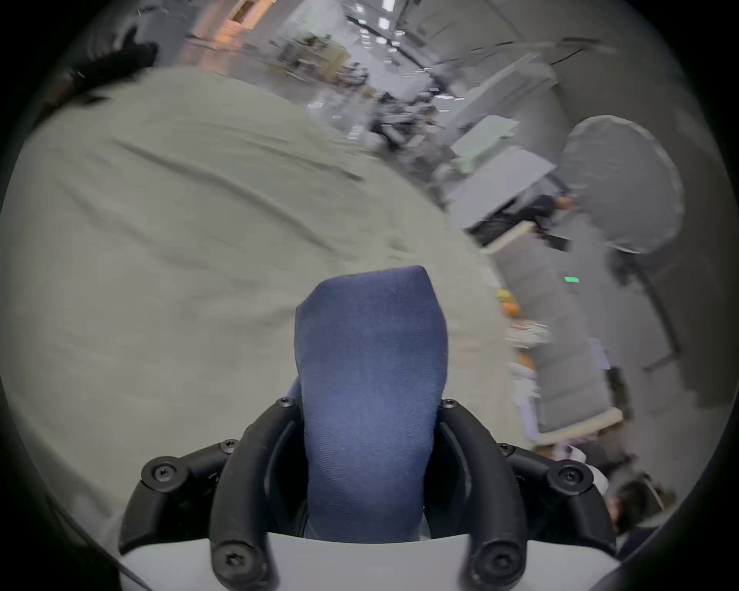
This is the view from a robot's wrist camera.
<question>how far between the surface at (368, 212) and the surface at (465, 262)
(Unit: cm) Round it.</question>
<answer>Approximately 54 cm.</answer>
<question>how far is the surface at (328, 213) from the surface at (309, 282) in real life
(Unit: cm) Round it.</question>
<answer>Approximately 18 cm.</answer>
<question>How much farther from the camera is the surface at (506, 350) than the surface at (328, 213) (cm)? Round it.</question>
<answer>Approximately 30 cm.</answer>
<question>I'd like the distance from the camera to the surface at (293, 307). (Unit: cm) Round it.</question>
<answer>Approximately 27 cm.</answer>
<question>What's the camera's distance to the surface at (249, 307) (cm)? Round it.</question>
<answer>Approximately 23 cm.</answer>
